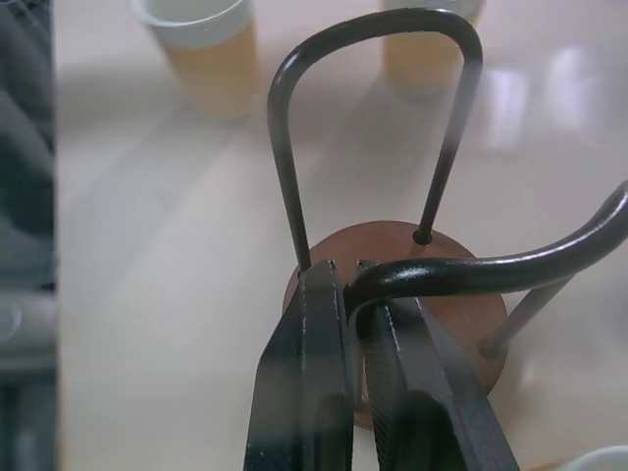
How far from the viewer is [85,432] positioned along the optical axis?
0.198 m

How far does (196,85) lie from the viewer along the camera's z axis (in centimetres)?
26.6

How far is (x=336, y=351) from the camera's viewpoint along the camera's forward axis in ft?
0.205

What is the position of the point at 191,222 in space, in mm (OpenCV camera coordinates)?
(-77, -8, 255)

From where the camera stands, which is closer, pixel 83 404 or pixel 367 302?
pixel 367 302

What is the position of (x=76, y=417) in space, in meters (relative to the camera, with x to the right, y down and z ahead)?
(-0.123, 0.096, 0.202)

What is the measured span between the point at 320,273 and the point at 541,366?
17.2 centimetres

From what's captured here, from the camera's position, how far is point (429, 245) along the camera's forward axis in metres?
0.170

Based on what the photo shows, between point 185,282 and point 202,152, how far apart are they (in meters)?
0.101

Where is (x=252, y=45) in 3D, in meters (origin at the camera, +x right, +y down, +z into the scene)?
(-0.038, -0.128, 0.259)

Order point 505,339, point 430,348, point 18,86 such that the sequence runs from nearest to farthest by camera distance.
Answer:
1. point 430,348
2. point 505,339
3. point 18,86

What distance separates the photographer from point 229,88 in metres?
0.271

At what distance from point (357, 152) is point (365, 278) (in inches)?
8.26

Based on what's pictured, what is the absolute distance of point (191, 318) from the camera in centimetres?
22.3

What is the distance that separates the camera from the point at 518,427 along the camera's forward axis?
0.185 metres

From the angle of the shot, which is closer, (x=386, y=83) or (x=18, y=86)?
(x=386, y=83)

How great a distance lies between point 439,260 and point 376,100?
0.823ft

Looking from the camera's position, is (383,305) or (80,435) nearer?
(383,305)

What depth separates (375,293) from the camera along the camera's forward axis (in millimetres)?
73

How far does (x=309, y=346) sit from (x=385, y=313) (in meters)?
0.017

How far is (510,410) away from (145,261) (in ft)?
0.723

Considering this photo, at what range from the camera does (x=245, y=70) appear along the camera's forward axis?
266mm

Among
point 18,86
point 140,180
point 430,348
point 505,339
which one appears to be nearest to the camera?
point 430,348
